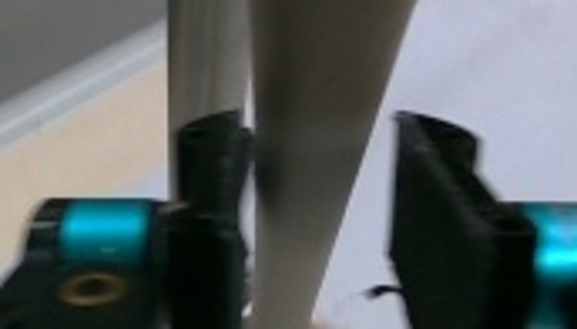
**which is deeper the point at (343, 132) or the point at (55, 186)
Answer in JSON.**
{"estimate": "point at (55, 186)"}

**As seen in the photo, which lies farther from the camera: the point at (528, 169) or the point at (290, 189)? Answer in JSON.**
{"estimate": "point at (528, 169)"}

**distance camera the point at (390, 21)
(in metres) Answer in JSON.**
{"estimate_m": 0.084}

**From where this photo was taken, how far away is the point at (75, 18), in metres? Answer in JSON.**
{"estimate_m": 1.386}

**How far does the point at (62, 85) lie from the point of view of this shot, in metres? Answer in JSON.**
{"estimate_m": 1.281}

